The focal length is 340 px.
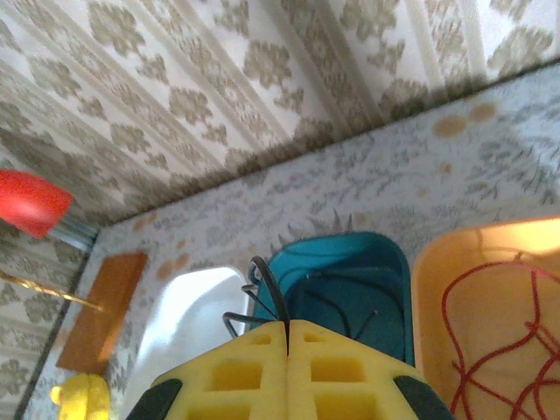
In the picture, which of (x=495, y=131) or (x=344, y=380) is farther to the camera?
(x=495, y=131)

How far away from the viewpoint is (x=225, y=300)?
0.48 m

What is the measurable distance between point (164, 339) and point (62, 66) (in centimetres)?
40.6

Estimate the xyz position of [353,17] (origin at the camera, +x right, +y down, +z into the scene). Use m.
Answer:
(0.083, -0.224, 0.393)

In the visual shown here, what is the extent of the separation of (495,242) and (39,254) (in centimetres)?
86.5

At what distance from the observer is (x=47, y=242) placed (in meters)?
0.78

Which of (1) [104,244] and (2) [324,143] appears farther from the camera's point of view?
(1) [104,244]

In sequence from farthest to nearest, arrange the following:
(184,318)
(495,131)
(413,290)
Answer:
1. (184,318)
2. (495,131)
3. (413,290)

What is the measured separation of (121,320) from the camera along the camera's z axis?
0.58 meters

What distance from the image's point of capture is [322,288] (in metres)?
0.41

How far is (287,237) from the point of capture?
48.7 centimetres

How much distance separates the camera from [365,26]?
402 millimetres

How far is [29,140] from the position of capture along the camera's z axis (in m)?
0.60

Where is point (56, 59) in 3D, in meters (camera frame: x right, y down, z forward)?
(-0.311, -0.207, 0.464)

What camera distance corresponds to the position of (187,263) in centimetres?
57.3

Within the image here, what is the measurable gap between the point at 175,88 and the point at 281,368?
19.52 inches

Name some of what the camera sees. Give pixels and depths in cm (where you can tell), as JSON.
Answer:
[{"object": "red cable", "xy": [490, 325]}, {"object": "thin black wire", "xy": [267, 293]}, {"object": "orange tray", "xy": [437, 290], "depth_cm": 32.2}]

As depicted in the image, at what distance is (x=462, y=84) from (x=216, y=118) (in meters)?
0.35
